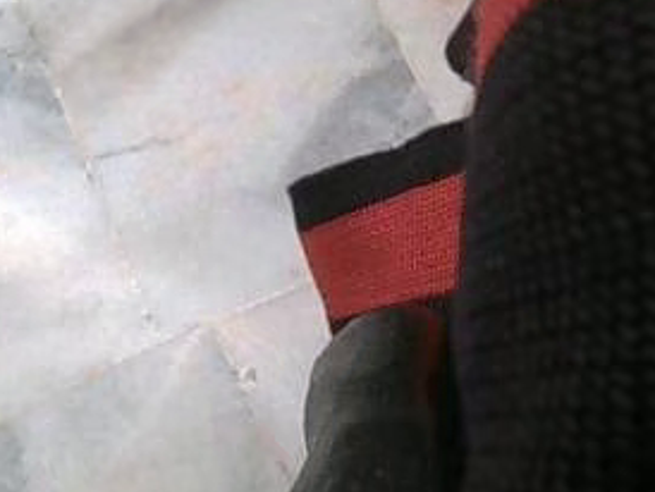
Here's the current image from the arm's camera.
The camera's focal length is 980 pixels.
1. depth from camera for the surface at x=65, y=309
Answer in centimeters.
83.9 centimeters or so.
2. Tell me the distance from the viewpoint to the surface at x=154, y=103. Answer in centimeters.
Its depth is about 91.8 centimeters.
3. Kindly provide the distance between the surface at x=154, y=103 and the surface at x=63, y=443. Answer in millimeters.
It comes to 316 millimeters.
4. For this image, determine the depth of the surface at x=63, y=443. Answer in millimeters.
Close to 792 millimeters.
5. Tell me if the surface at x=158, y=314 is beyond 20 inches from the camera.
Yep
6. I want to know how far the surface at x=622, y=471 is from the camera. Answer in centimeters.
It's 5.9 centimeters away.
